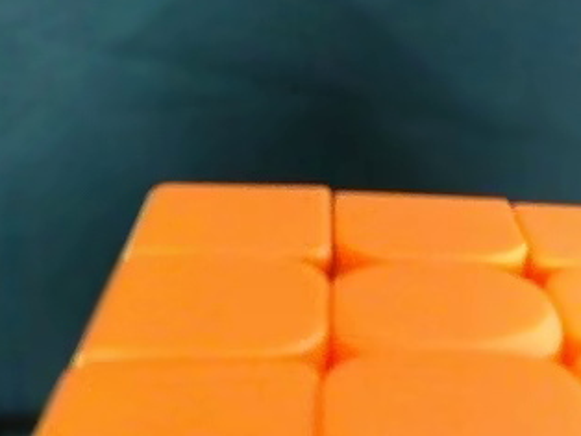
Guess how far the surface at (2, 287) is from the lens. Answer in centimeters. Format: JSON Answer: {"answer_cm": 28.7}
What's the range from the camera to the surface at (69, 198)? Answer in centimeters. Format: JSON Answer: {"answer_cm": 29.2}
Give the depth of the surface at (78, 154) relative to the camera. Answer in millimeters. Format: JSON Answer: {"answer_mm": 293}
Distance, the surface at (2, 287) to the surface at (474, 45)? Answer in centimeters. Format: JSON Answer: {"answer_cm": 13.8}
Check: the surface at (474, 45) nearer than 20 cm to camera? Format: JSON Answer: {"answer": false}
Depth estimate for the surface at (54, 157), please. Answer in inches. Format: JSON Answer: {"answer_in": 11.5}
